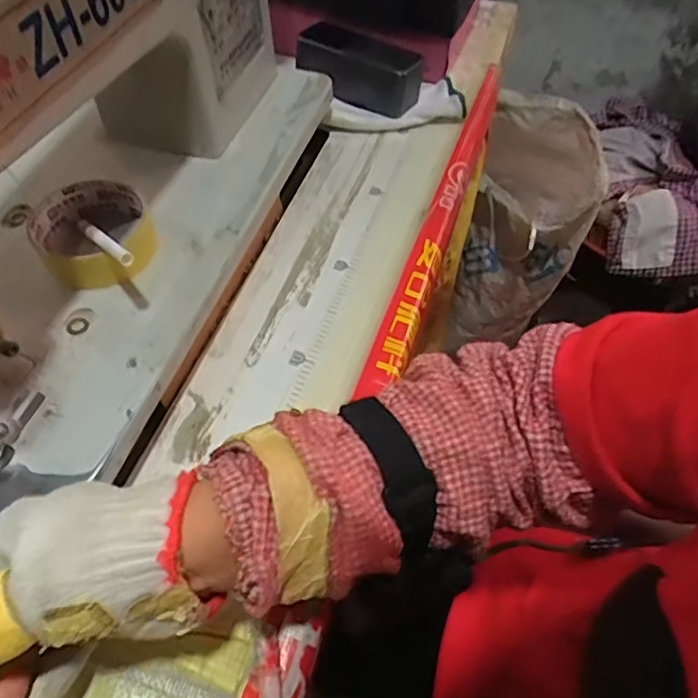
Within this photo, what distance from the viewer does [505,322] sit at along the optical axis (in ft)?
3.28

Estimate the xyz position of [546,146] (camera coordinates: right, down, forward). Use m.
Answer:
(0.281, -0.287, 0.838)

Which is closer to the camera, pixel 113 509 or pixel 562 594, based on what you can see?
pixel 113 509

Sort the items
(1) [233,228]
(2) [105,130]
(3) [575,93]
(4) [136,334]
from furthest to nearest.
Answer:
(3) [575,93] → (2) [105,130] → (1) [233,228] → (4) [136,334]

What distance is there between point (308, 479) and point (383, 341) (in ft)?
0.65

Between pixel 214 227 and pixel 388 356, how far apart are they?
16.2cm

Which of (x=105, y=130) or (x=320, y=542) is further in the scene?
(x=105, y=130)

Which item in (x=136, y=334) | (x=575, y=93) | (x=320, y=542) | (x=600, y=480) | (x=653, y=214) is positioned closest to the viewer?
(x=320, y=542)

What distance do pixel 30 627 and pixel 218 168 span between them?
1.202 feet

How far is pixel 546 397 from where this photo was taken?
0.29m

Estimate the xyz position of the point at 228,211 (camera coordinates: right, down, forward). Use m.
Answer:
(-0.092, -0.105, 0.452)

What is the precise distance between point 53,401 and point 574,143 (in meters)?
0.74

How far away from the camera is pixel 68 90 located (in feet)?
1.06

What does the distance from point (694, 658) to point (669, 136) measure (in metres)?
1.04

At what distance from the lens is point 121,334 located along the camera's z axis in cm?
38.6

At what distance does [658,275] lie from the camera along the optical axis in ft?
3.16

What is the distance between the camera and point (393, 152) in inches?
23.38

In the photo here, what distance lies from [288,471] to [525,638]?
24.9 cm

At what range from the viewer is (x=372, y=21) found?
0.61 m

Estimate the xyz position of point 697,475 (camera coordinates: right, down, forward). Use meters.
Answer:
(0.142, 0.051, 0.240)

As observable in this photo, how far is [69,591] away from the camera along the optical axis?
0.716ft

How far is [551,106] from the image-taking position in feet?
2.60

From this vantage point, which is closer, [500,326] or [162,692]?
[162,692]
